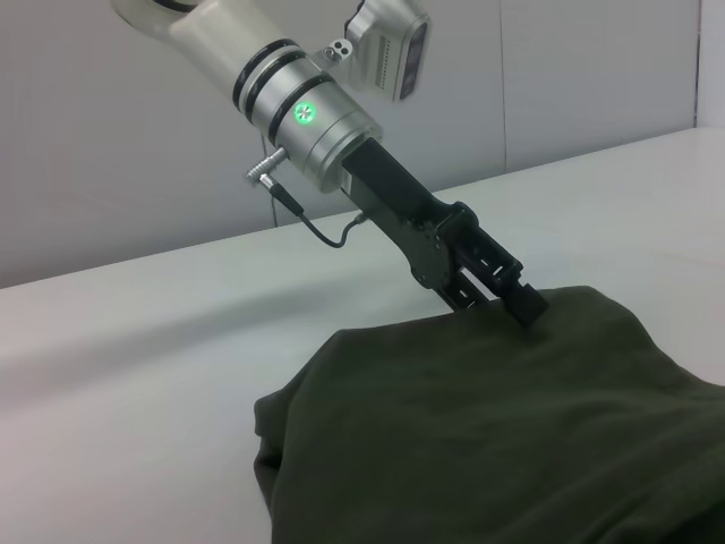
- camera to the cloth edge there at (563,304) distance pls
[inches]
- 16.7 in from the camera.
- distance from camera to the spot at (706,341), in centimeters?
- 45.0 cm or so.
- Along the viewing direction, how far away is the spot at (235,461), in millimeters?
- About 378 mm from the camera.
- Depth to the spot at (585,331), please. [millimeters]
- Somewhere near 393 mm.
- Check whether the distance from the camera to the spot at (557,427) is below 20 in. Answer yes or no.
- yes
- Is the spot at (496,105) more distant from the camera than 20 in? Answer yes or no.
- yes
